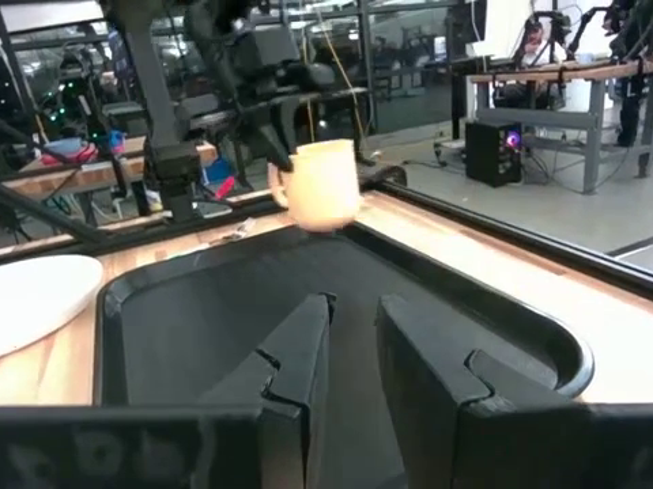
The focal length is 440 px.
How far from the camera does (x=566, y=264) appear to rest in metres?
0.485

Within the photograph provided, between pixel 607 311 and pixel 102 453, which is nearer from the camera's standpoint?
pixel 102 453

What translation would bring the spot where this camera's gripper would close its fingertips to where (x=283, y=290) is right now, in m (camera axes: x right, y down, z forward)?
(-0.059, 0.035, 0.405)

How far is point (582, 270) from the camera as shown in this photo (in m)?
0.468

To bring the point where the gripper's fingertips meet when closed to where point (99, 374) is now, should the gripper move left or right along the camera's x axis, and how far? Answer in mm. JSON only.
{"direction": "left", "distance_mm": 198}

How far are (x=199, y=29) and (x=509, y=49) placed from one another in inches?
157.41

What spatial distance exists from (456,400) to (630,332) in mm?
388

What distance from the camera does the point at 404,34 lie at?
514.9 cm

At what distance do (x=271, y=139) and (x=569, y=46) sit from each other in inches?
147.47

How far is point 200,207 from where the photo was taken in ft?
2.633

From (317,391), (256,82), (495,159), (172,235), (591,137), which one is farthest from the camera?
(495,159)

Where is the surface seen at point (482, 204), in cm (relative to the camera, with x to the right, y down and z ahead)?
(114.8, -29.7, 328.2)

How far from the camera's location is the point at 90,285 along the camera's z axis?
1.775 ft

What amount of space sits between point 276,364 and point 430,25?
584.2 cm

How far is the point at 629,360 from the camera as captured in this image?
0.337 m

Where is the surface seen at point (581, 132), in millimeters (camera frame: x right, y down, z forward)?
(2053, -904, 3566)

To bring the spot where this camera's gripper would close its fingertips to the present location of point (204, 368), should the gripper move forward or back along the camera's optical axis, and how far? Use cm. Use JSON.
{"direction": "forward", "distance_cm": 28.1}

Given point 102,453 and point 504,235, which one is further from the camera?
point 504,235

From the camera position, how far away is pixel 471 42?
3.980m

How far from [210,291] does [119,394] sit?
190mm

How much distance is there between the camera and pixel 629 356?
0.341 meters

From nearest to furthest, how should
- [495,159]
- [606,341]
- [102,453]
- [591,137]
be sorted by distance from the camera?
1. [102,453]
2. [606,341]
3. [591,137]
4. [495,159]

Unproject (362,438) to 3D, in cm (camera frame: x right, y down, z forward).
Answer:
(2.4, 13.0, 29.8)

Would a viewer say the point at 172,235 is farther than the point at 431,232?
Yes

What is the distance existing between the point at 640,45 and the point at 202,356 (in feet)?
12.384

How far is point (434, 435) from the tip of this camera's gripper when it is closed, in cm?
4.0

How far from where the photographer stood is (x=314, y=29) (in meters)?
4.963
